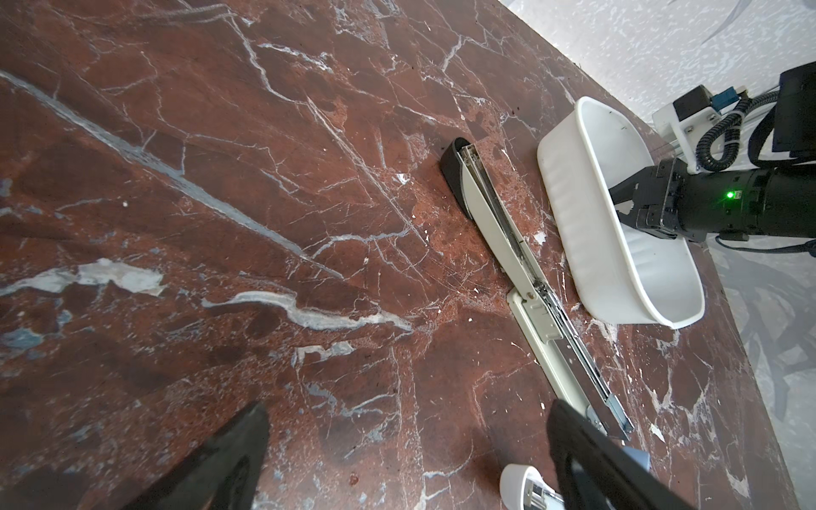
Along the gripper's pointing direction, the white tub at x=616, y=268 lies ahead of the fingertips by 17.4 cm.
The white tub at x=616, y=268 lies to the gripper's right.
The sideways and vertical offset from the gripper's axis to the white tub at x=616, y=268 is 20.3 cm right and 4.7 cm down.
